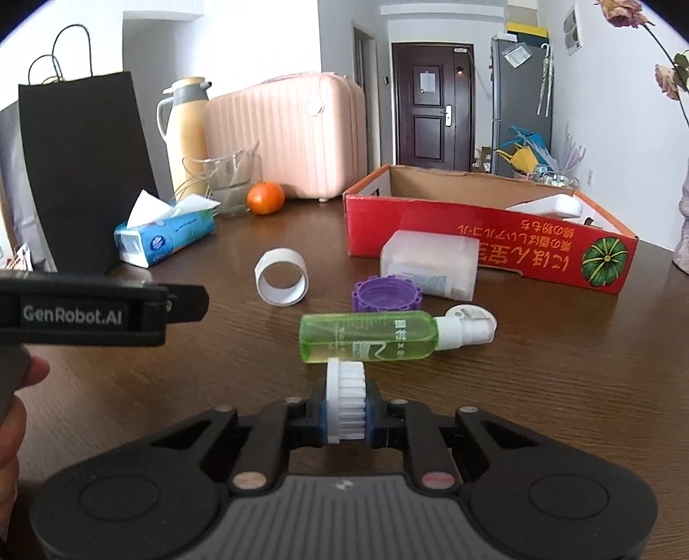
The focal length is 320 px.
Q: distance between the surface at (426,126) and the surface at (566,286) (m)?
4.560
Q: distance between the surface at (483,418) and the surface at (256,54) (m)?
3.313
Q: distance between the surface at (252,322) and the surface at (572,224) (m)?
0.309
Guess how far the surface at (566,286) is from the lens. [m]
0.280
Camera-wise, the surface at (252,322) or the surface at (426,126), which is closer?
surface at (252,322)
